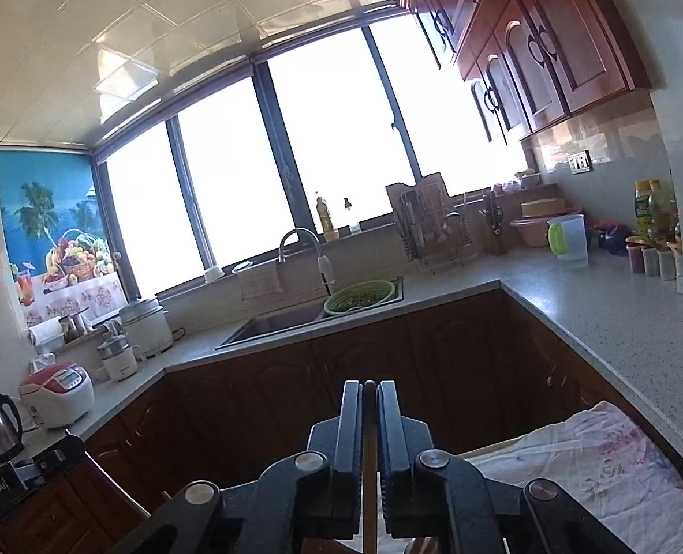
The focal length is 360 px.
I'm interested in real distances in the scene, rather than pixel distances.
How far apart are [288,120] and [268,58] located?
1.448 feet

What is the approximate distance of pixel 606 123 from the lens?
0.919 metres

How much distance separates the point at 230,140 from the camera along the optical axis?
1959 mm

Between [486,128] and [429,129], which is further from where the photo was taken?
[429,129]

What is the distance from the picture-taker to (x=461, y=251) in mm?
1514

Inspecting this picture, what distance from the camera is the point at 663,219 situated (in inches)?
26.84

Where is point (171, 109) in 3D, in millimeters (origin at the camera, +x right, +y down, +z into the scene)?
(-1103, -1083, 1918)

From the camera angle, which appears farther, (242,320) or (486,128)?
(242,320)

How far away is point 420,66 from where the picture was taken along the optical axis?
1705 mm

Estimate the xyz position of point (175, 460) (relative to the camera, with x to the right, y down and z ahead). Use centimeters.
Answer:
(-72.7, 76.8, 125.4)

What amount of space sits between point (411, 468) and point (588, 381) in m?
0.677

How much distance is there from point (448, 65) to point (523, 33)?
2.105 ft

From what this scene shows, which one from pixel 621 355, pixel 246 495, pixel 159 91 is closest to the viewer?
pixel 246 495

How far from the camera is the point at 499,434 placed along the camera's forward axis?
1234 millimetres

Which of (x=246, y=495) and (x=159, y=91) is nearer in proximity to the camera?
(x=246, y=495)

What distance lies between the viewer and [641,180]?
0.809 metres

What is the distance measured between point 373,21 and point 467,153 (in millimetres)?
960

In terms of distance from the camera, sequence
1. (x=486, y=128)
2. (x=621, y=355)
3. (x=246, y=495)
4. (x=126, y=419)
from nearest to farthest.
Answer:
(x=246, y=495) < (x=621, y=355) < (x=126, y=419) < (x=486, y=128)

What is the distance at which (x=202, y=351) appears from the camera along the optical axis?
1.463m

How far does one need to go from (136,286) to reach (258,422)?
145.8 cm

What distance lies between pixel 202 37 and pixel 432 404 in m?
2.077

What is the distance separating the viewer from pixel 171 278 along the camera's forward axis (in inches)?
85.00

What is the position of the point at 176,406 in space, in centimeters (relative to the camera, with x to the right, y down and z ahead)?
(-75.1, 56.5, 140.1)
